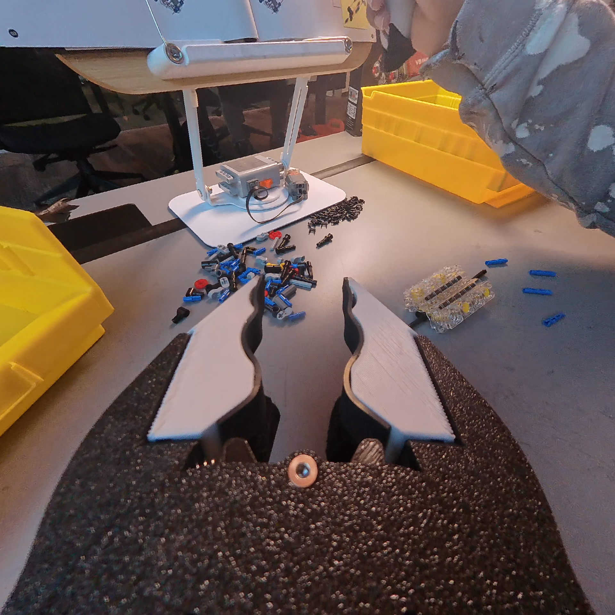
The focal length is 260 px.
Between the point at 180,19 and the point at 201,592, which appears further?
the point at 180,19

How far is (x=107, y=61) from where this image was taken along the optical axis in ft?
0.614

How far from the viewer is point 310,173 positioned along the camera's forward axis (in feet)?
1.504

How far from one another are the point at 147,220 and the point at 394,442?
39.6 centimetres

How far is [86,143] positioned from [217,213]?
1.612 m

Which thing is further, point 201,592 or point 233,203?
point 233,203

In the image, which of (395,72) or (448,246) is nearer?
(448,246)

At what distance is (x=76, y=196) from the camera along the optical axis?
4.965 ft

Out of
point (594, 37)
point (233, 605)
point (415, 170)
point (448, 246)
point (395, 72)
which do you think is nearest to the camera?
point (233, 605)

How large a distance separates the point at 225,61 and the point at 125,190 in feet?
0.958

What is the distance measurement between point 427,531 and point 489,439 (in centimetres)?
3.0

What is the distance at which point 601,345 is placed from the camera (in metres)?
0.216

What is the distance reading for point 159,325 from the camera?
0.747 ft

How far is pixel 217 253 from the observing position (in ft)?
0.960

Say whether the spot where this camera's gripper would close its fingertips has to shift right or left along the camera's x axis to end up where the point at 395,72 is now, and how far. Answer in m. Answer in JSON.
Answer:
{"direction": "right", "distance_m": 0.180}

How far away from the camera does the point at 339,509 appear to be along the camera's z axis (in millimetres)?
47

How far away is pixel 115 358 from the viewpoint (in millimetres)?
205

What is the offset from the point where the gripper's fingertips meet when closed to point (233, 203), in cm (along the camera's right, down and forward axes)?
(-10.4, -13.1, 20.8)

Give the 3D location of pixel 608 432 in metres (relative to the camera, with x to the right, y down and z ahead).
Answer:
(0.199, 0.082, 0.170)

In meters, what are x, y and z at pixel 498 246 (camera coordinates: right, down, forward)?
(0.231, -0.073, 0.311)

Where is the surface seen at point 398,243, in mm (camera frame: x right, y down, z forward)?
(111, -78, 315)

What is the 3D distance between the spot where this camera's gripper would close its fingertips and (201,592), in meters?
0.129

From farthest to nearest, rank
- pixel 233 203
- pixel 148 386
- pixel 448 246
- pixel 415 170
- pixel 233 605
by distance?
pixel 415 170 → pixel 233 203 → pixel 448 246 → pixel 148 386 → pixel 233 605

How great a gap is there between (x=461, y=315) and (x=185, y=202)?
377 mm

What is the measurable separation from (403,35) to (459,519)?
35.2cm

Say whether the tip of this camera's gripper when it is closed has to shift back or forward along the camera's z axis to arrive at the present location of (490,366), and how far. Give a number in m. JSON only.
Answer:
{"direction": "forward", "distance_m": 0.050}

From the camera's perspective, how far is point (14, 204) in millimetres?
1719
